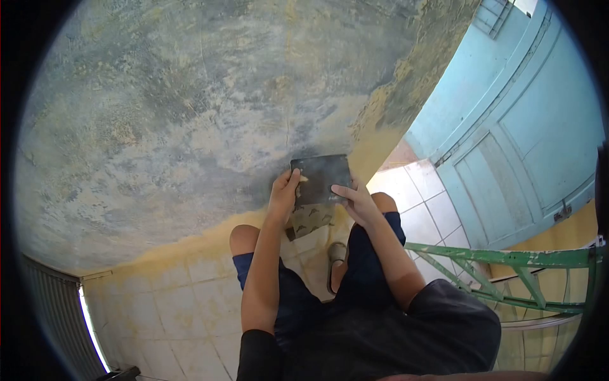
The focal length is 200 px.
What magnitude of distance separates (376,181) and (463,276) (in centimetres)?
99.2

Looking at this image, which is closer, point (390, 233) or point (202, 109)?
point (202, 109)

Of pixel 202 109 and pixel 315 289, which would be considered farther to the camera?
pixel 315 289

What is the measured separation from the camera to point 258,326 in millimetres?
322

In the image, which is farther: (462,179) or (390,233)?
(462,179)

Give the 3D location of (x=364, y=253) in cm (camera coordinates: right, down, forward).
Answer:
(13.9, 16.7, 49.4)

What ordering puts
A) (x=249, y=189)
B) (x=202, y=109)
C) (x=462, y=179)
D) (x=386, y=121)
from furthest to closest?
(x=462, y=179), (x=249, y=189), (x=386, y=121), (x=202, y=109)

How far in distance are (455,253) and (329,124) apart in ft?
1.962

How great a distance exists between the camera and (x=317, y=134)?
1.484 feet

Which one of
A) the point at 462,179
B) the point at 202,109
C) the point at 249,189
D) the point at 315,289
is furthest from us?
the point at 462,179

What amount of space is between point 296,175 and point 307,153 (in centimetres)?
8.1

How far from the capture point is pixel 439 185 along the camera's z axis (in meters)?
1.283

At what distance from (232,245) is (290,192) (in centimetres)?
20.5

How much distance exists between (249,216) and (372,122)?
0.618 meters

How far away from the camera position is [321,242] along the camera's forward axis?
1004 mm

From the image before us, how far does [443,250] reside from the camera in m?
0.607

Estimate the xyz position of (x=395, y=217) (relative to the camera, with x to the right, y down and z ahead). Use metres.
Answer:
(0.230, 0.073, 0.506)

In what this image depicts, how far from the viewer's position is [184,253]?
85.4cm

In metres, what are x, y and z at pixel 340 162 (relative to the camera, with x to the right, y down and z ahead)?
(0.068, -0.069, 0.464)

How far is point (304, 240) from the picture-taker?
99.6 cm

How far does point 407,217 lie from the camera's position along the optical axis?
1.123m

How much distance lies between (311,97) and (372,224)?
298 millimetres

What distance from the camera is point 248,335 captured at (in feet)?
1.007
